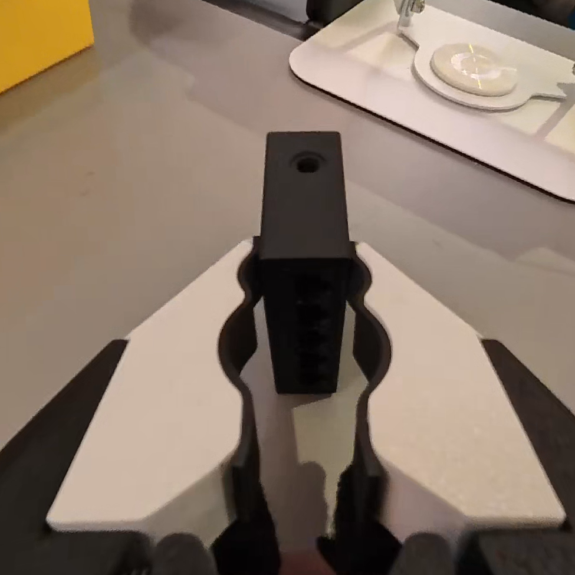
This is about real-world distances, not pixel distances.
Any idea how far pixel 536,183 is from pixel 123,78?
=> 25.9 cm
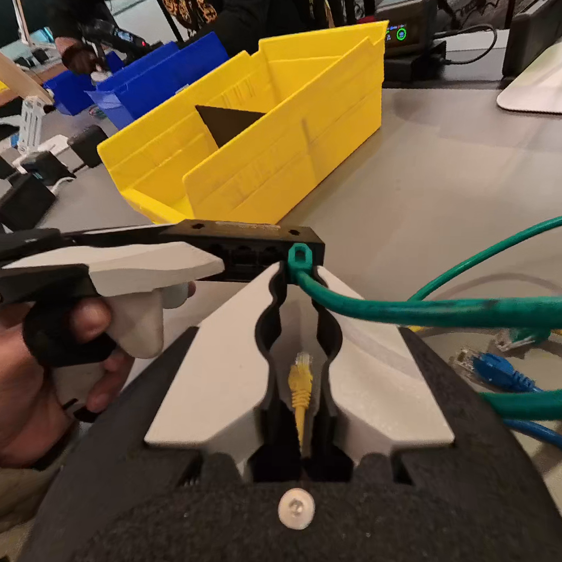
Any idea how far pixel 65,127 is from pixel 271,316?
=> 137.9 cm
